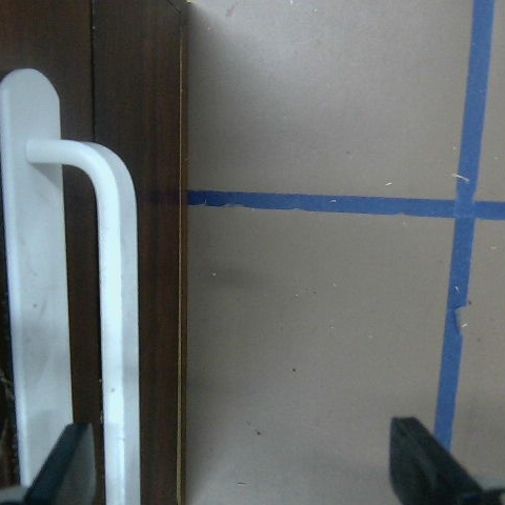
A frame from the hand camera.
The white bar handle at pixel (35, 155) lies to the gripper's left.
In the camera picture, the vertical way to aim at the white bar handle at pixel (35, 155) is up.
